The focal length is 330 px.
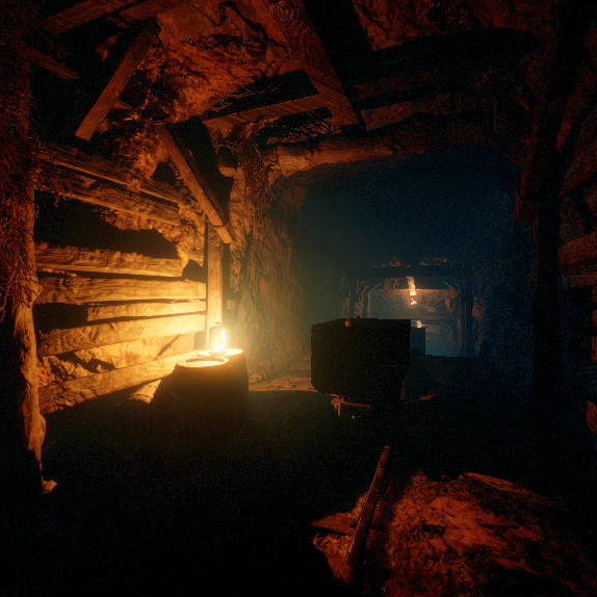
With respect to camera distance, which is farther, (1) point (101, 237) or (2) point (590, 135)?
(1) point (101, 237)

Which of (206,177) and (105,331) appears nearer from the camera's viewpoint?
(105,331)

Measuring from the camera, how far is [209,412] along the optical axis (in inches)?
143

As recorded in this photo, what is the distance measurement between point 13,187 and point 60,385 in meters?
1.81

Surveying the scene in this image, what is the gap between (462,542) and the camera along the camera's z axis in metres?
2.24

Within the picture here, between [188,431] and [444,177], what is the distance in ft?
24.0

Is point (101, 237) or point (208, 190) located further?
point (208, 190)

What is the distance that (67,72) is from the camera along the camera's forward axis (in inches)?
120

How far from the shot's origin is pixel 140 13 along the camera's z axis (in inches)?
113

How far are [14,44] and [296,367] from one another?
275 inches

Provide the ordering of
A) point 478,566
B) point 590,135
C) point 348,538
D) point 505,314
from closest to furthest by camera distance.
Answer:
point 478,566 < point 348,538 < point 590,135 < point 505,314

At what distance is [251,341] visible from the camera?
24.0ft

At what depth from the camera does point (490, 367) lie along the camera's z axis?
6.74m

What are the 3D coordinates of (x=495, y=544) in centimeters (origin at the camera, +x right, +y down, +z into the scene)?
(134, 167, 221)

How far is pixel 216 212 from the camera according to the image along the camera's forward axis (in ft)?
15.5

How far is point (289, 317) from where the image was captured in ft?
27.7

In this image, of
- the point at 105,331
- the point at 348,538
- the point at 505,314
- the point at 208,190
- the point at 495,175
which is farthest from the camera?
the point at 505,314

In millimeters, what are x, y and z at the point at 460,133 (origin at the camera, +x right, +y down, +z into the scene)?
(1882, -1917, 3844)

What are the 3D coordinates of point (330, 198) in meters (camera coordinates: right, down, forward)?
(0.89, -2.80, 9.29)

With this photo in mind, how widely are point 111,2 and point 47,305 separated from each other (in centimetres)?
276

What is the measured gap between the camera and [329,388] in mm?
3802

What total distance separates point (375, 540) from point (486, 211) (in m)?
9.11

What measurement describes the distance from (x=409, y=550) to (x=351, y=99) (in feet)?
14.0
